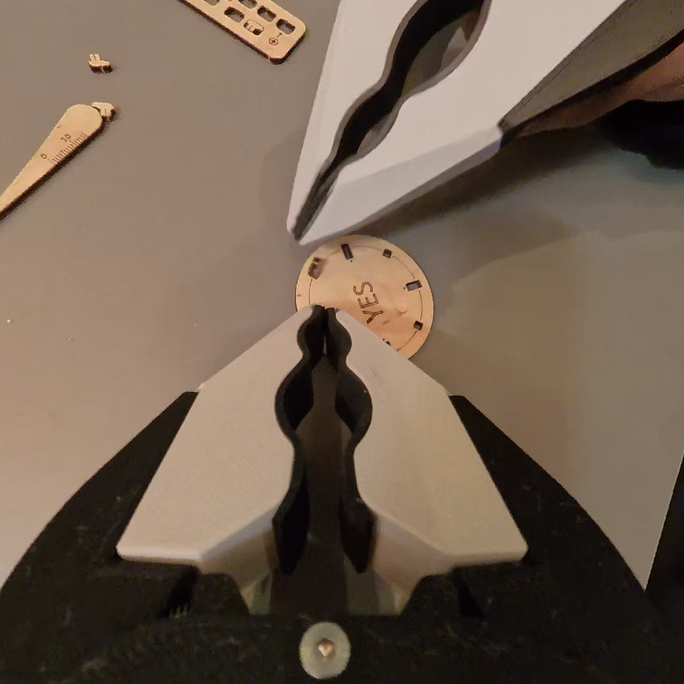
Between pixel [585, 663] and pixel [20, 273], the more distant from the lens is pixel [20, 273].
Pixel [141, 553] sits 6.2 centimeters from the camera.
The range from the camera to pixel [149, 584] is 5.9 centimeters.
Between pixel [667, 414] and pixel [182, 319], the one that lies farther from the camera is pixel [667, 414].
